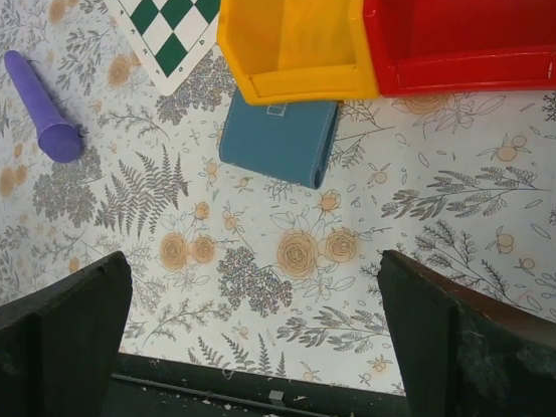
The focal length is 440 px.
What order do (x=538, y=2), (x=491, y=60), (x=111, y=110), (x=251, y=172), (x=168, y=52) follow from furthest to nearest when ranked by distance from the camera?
(x=111, y=110) > (x=168, y=52) > (x=251, y=172) > (x=538, y=2) > (x=491, y=60)

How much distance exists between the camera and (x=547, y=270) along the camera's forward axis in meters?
0.29

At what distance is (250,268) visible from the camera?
40.7cm

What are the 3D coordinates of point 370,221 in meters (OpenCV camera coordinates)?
(0.074, 0.010, 0.352)

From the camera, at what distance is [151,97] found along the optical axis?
488 mm

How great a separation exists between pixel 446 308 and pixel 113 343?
94 mm

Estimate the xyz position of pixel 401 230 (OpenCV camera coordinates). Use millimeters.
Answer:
(95, 17, 340)

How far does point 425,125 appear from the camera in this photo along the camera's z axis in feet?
1.10

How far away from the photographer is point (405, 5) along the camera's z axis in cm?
32.2

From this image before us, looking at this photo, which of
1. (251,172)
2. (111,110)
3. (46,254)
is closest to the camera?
(251,172)

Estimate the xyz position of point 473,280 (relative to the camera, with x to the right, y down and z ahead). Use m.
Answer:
(0.137, 0.051, 0.312)

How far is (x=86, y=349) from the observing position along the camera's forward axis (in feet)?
0.36

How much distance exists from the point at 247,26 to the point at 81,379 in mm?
320

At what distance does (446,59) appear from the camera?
11.14 inches

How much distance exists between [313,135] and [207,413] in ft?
0.94

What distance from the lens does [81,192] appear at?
542mm

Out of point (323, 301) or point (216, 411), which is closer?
point (323, 301)

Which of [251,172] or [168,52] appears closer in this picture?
[251,172]

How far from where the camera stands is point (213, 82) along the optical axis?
0.44m

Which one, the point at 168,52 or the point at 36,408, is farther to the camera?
the point at 168,52

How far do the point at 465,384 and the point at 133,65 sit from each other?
1.672ft

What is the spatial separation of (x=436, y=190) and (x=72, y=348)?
0.29 m

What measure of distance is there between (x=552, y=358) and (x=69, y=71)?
24.98 inches
